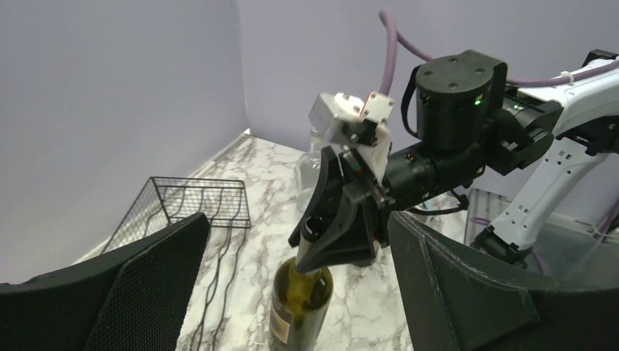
Input: What distance along the pointing axis separates the jaws from the bottle at (301, 289)? I need it in mm.
Output: 58 millimetres
